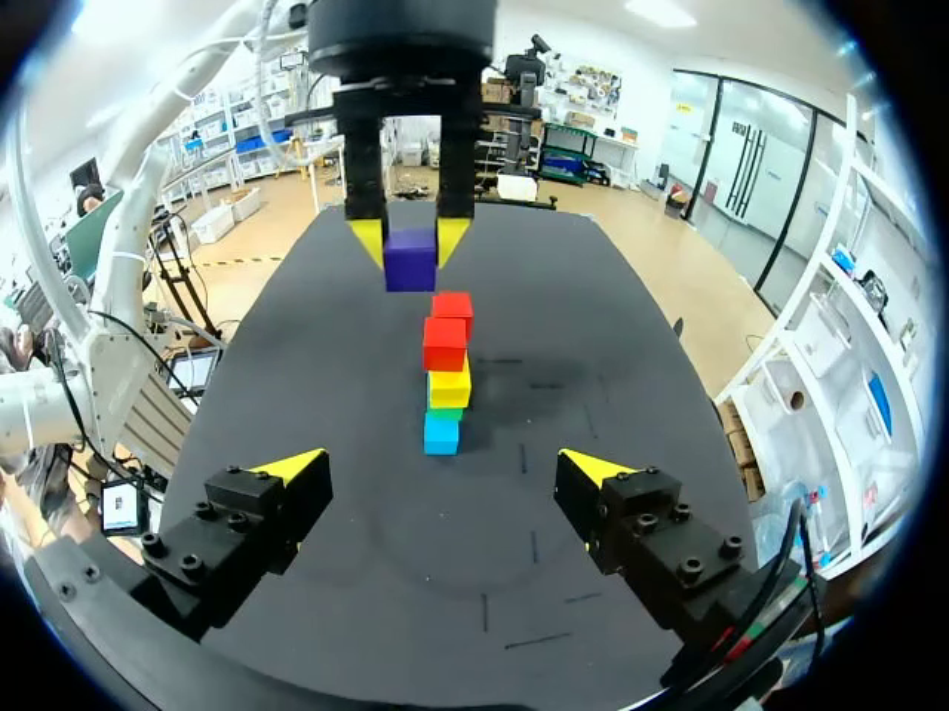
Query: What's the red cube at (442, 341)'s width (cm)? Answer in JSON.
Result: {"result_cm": 3.1}
